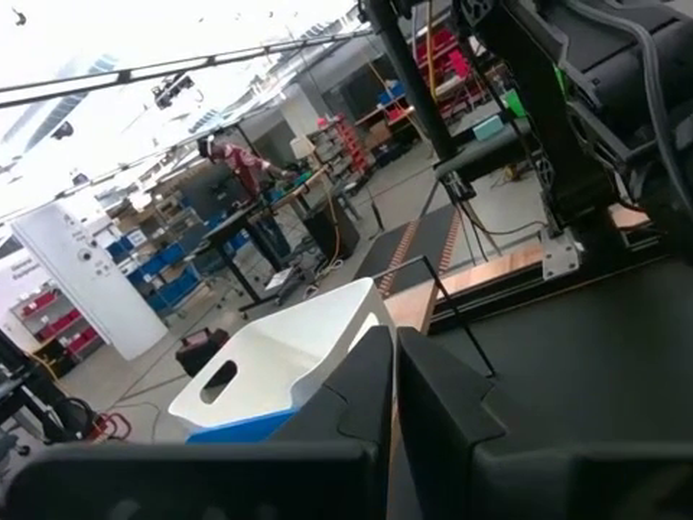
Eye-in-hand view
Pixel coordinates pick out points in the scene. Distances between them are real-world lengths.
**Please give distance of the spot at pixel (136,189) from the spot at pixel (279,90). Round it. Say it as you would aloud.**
one hundred seventy-seven centimetres

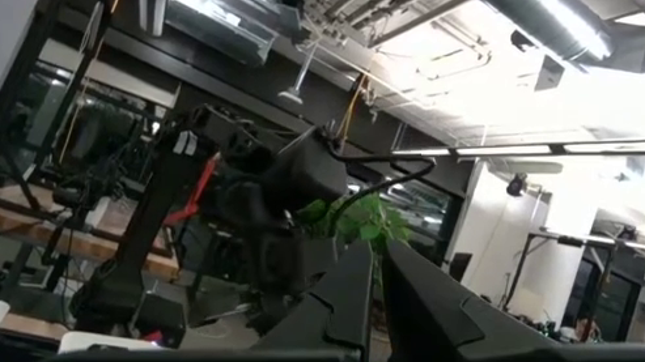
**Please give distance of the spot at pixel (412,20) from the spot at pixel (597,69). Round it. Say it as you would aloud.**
one hundred sixty-seven centimetres

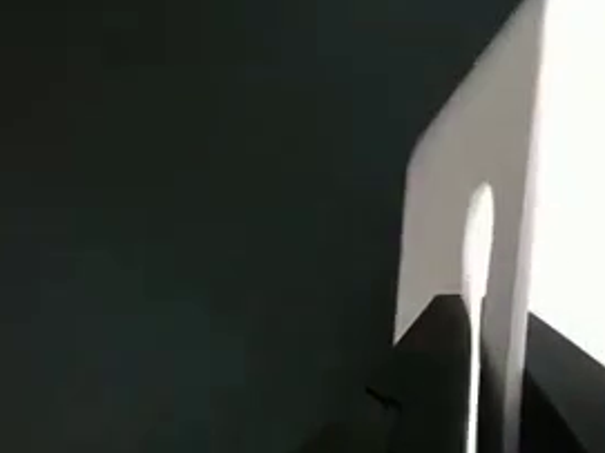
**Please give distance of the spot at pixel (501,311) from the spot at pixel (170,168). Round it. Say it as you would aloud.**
twenty-four centimetres

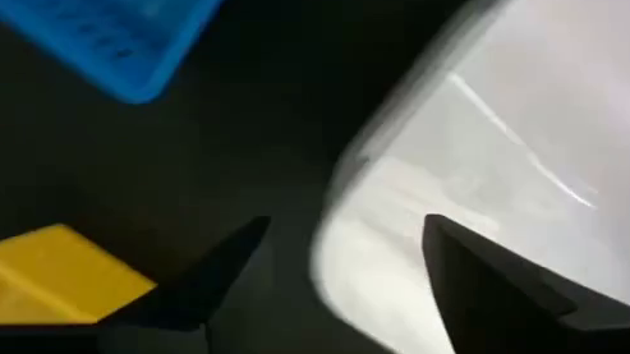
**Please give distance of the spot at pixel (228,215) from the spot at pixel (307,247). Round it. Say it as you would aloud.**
four centimetres

